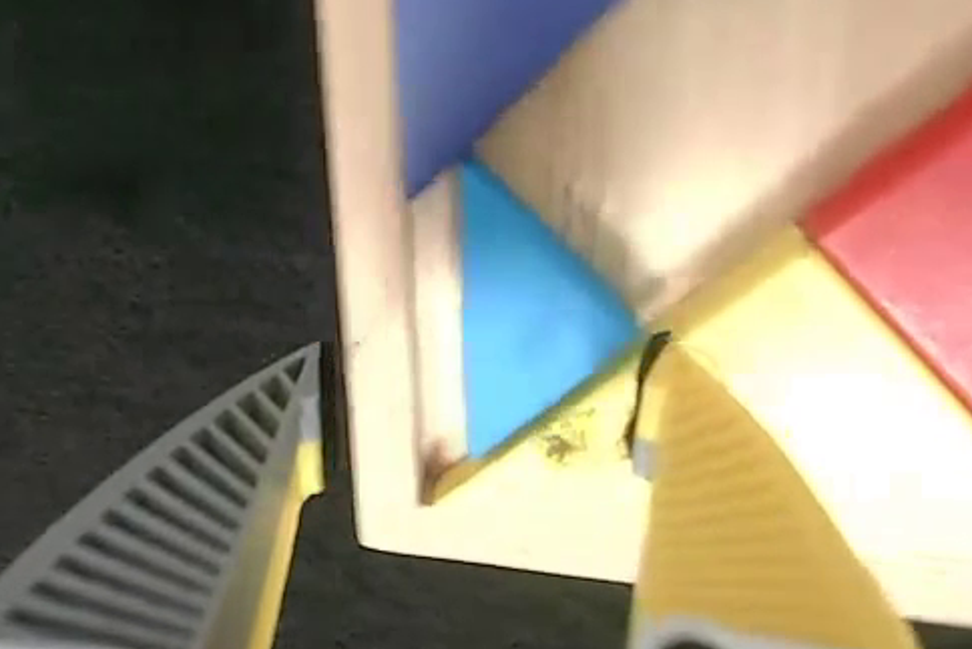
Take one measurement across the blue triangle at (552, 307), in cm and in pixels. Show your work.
Real size ≈ 2.3 cm
Opposite edges: (461, 309), (624, 306)
Apparent size = sqrt((624 - 461)^2 + (309 - 306)^2) = 163 px
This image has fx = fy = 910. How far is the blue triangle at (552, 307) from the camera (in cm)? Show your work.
Distance from the camera = focal length * real size / apparent size = 910 * 2.3 / 163 = 12.8 cm
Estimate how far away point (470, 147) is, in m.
0.127
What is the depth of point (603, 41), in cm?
11.7
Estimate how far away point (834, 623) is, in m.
0.080
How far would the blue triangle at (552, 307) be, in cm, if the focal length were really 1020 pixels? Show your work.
Distance from the camera = focal length * real size / apparent size = 1020 * 2.3 / 163 = 14.4 cm
